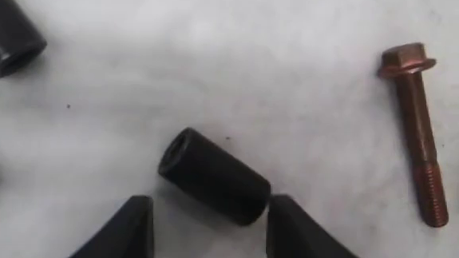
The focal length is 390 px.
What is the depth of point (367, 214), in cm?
15.7
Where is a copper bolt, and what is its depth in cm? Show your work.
Location: (417, 135)
Endpoints: (404, 44), (418, 208)
Apparent span = sqrt((418 - 404)^2 + (208 - 44)^2) = 165 px
Physical span: about 6.8 cm
Distance from the camera = focal length * physical span / apparent span = 390 * 6.8 / 165 = 16.1 cm
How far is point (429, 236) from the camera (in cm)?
16.6
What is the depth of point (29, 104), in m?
0.120
